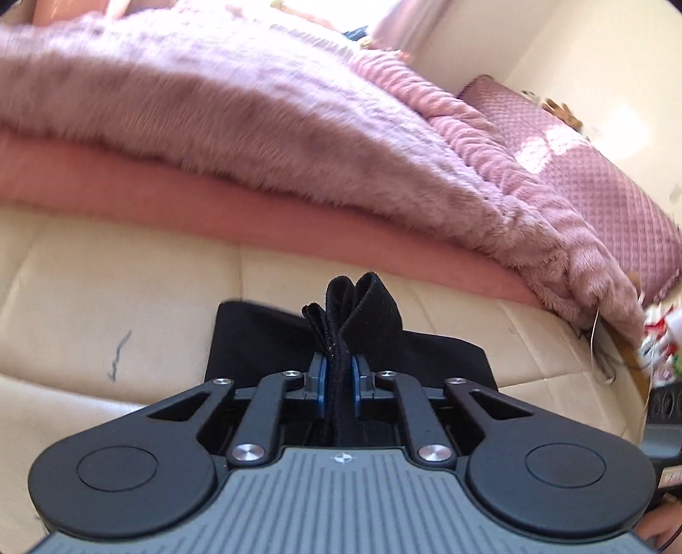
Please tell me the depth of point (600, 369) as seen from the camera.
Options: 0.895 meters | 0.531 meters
0.531 meters
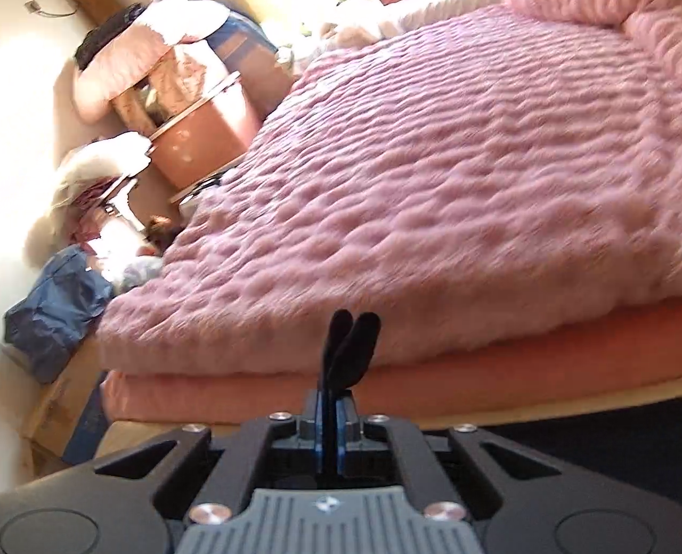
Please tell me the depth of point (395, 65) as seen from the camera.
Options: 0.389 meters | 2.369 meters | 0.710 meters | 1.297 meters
1.297 meters
